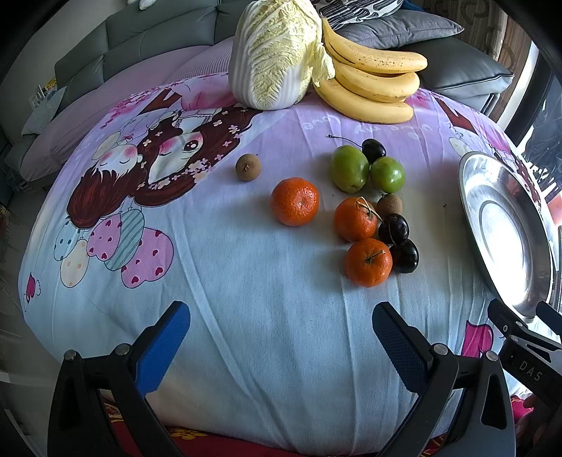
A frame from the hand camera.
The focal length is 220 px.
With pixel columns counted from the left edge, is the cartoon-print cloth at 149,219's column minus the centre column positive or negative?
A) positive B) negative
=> B
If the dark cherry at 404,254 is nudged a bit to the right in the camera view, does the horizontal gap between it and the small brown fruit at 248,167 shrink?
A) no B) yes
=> A
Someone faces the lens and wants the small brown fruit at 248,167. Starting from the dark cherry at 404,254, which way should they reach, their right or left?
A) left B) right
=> B
